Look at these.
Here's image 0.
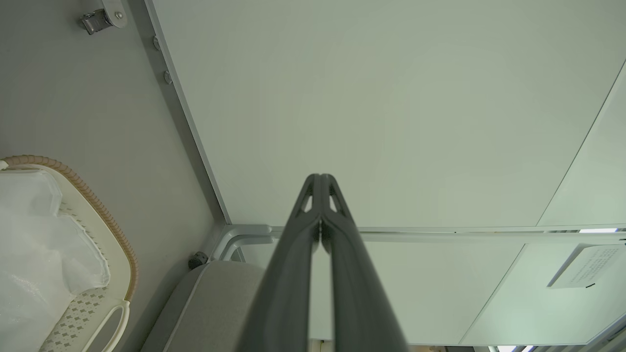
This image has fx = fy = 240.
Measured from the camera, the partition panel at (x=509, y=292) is 103.6 cm away.
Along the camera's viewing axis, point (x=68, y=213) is 34.1 cm out.
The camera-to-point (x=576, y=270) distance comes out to 90.6 cm.
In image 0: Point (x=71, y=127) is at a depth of 43.5 cm.
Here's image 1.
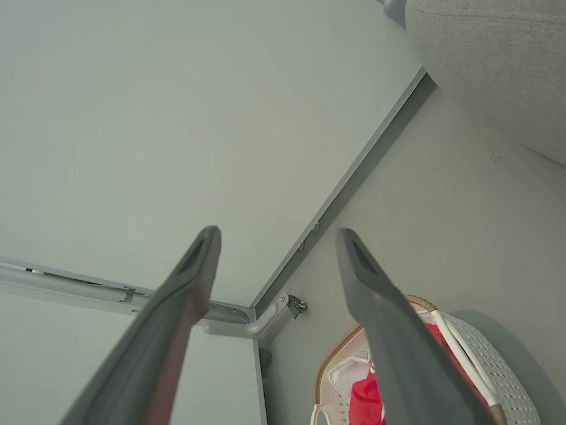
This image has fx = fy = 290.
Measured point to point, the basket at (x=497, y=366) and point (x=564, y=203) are 25.5 cm apart.
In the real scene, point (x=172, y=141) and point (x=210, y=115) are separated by 10.6 cm, point to point.
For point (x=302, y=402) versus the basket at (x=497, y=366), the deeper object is point (x=302, y=402).
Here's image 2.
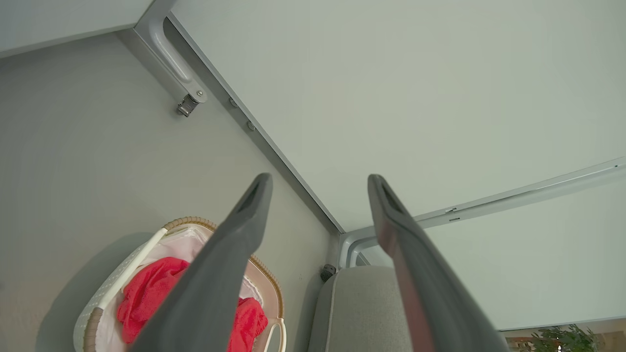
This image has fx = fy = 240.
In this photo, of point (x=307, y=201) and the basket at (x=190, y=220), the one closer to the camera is the basket at (x=190, y=220).
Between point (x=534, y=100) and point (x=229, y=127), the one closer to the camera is point (x=534, y=100).
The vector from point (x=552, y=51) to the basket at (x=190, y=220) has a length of 78.1 cm.
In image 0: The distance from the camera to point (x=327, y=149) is 71.8 cm.
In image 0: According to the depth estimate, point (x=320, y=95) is 62.7 cm from the camera.
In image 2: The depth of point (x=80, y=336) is 24.6 cm.
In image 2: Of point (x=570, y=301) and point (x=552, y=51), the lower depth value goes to point (x=552, y=51).
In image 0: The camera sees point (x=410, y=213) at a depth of 83.2 cm.
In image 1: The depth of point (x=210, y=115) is 63.0 cm.
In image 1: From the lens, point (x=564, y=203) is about 41.9 cm away.
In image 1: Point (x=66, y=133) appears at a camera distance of 58.0 cm.
